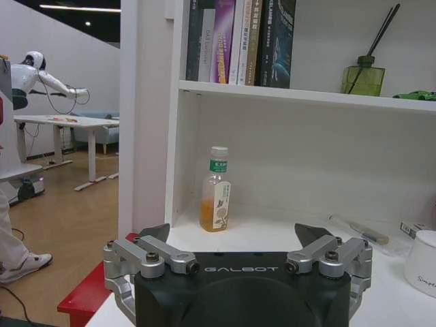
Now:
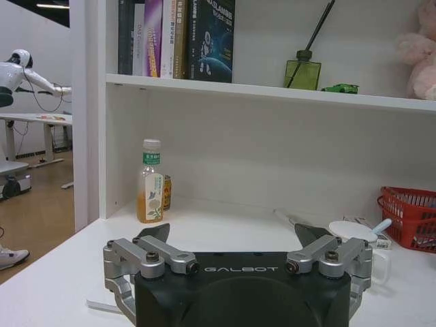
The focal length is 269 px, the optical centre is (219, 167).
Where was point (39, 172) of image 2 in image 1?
[48, 173]
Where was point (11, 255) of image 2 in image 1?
[36, 258]
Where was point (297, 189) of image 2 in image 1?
[351, 195]
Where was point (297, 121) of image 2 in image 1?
[354, 127]
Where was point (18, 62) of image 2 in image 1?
[32, 64]
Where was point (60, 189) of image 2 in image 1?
[73, 191]
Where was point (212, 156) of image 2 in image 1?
[264, 162]
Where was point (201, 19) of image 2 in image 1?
[274, 25]
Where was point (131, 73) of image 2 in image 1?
[197, 79]
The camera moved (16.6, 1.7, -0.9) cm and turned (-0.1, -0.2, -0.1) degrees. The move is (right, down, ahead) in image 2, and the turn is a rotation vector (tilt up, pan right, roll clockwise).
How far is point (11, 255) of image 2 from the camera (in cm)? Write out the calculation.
Match in image 1: (36, 258)
Lens distortion: small
With the camera's turn undone = (36, 258) rotated by (0.1, 0.2, 0.1) degrees = (37, 257)
Shift in x = 37 - 11 = 26 px
Pixels from centre = 37 - 219 = -182 px
Depth = (focal length * move right - pixels from centre * move ahead) / shift = (269 * 16.6 - (-182) * (-0.9)) / 26 = (4465.4 - 163.8) / 26 = 4301.6 / 26 = 165.4 cm
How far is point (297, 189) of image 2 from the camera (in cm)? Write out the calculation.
Match in image 1: (351, 195)
Lens distortion: small
With the camera's turn undone = (351, 195) rotated by (0.1, 0.2, 0.1) degrees = (352, 195)
Shift in x = 352 - 297 = 55 px
Pixels from centre = 352 - 219 = 133 px
Depth = (focal length * move right - pixels from centre * move ahead) / shift = (269 * 16.6 - 133 * (-0.9)) / 55 = (4465.4 - (-119.7)) / 55 = 4585.1 / 55 = 83.4 cm
